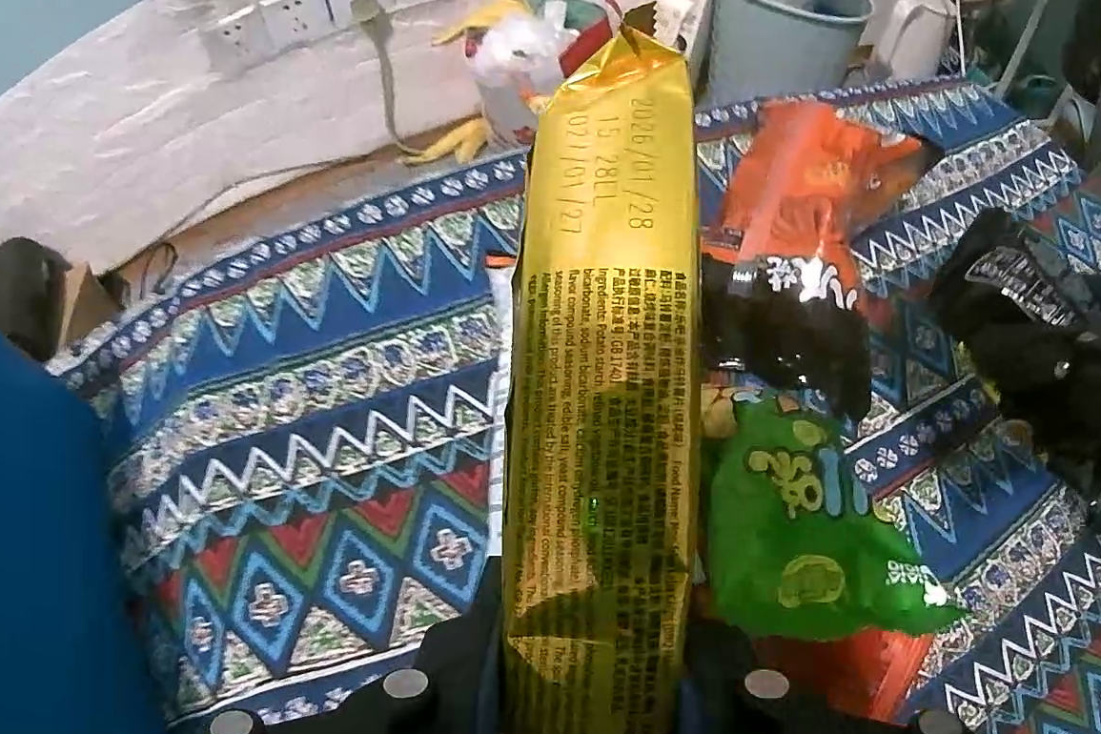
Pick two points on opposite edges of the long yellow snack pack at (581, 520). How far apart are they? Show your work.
Actual size ≈ 3.0 cm
Edges: (503, 518), (696, 524)
Size in the image = √((696 − 503)² + (524 − 518)²) = 193 px
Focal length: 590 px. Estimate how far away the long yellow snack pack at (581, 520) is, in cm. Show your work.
Depth = focal length × actual size / size in the image = 590 × 3.0 / 193 = 9.2 cm
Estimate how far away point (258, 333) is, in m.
0.237
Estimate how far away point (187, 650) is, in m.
0.179
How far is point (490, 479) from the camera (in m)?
0.225
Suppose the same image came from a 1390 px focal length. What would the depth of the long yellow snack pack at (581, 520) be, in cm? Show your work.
Depth = focal length × actual size / size in the image = 1390 × 3.0 / 193 = 21.6 cm
